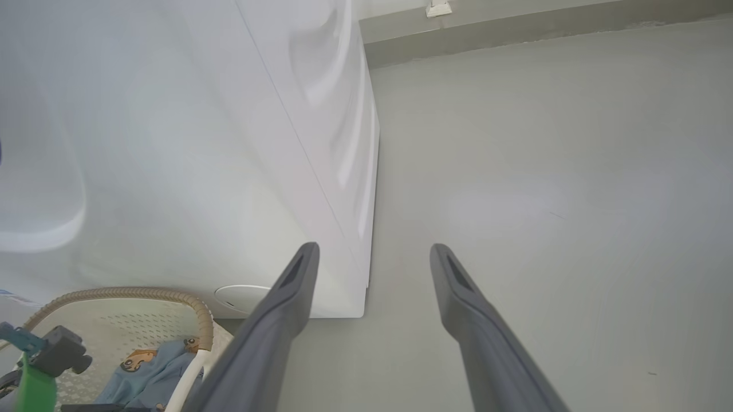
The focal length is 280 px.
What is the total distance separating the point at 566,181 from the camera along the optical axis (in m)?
0.418

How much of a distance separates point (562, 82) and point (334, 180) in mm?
578

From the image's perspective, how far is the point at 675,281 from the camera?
301mm

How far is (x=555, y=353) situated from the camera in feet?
0.937

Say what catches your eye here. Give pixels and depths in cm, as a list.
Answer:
- washing machine (229, 143): 13.4 cm
- wall skirting (515, 34): 68.8 cm
- basket (195, 309): 26.3 cm

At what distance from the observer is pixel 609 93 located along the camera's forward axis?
0.513 metres

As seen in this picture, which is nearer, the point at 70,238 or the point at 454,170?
the point at 70,238

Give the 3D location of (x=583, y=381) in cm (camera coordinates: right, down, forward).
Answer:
(21.6, 17.4, 26.5)

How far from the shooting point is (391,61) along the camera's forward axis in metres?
0.765

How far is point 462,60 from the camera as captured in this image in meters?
0.698

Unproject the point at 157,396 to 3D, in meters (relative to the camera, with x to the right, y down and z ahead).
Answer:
(-0.237, 0.218, 0.307)

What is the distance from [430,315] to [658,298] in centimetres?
25.3

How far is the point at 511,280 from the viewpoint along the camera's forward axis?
13.55 inches

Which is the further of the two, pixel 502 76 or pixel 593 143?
pixel 502 76

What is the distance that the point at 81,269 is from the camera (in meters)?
0.273

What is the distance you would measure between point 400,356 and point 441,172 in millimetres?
302

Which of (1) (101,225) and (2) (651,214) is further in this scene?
(2) (651,214)

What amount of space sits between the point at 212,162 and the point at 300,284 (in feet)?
0.329
